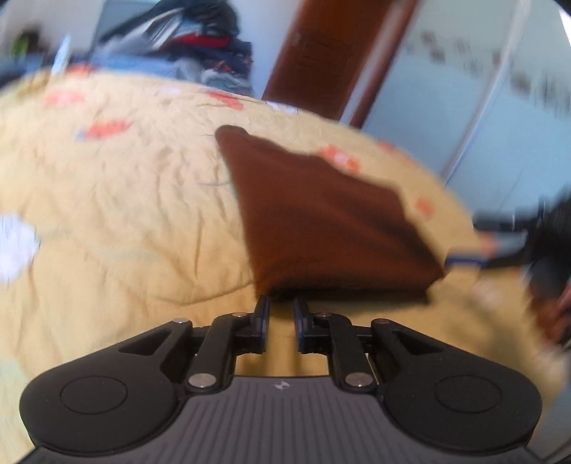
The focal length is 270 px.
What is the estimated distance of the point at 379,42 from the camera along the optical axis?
203.5 centimetres

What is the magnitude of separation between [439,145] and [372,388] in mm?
1306

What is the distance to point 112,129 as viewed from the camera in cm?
29.8

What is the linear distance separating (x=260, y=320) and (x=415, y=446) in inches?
3.17

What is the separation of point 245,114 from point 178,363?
0.564 m

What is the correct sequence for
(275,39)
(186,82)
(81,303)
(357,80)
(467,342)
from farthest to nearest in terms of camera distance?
(357,80) > (275,39) > (186,82) > (467,342) > (81,303)

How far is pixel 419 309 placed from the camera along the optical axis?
24.7 cm

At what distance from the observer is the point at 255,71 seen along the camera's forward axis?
214.4 cm

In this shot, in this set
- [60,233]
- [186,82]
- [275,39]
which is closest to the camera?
[60,233]

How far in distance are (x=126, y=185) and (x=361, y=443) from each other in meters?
0.266

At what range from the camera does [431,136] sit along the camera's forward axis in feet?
3.555

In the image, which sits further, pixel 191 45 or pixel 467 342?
pixel 191 45

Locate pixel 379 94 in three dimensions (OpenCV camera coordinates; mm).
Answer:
(626, -910, 1438)

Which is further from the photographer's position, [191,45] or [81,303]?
[191,45]

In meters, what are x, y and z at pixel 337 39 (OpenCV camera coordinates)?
(0.558, -1.949, 2.059)

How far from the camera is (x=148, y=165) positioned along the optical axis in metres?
0.264

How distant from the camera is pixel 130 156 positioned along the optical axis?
0.263m

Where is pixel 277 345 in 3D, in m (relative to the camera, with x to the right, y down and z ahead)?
(-0.003, 0.071, 0.168)

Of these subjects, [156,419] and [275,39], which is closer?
[156,419]

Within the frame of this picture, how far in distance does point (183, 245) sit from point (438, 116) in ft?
4.347

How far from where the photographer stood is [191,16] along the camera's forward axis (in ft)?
4.328

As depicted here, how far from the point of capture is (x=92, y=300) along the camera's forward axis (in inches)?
5.30

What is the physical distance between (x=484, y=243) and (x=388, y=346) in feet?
2.137
